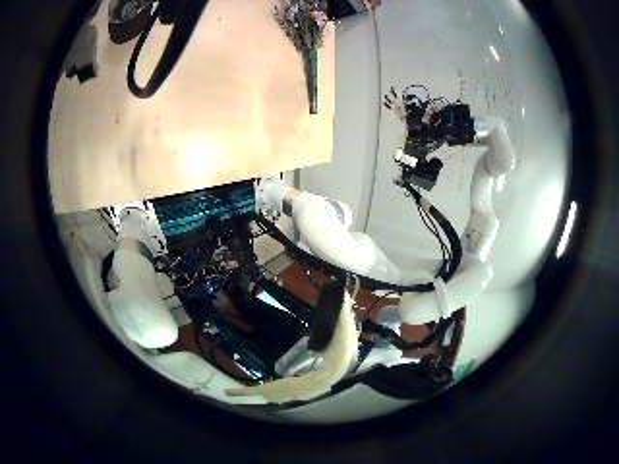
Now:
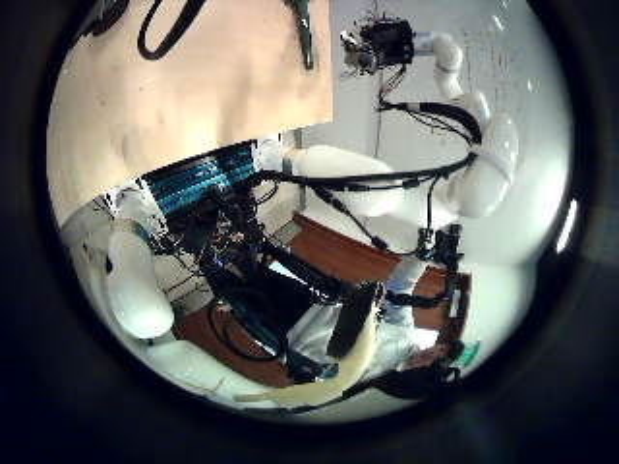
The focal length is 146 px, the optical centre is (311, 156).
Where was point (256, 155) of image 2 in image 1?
[257, 192]
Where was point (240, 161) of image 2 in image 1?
[242, 196]
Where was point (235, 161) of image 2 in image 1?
[236, 196]
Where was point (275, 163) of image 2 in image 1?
[275, 202]
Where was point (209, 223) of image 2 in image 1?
[207, 249]
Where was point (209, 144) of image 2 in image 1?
[216, 179]
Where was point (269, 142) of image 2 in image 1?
[272, 179]
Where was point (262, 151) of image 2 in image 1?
[264, 188]
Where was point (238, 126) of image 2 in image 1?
[244, 165]
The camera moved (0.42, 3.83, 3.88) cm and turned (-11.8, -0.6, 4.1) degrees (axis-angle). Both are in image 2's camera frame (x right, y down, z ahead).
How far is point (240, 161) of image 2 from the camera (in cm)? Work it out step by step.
In image 1: (242, 196)
Lens distortion: small
Corrected for the turn = (242, 196) rotated by (11.8, 0.6, -4.1) degrees = (248, 169)
Disparity in x = 248 - 240 = 8 px, too small to triangulate
Depth by eye ≈ 44.0 cm
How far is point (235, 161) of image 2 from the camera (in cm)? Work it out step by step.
In image 1: (236, 196)
Lens distortion: too large to triangulate
Depth by eye ≈ 42.5 cm
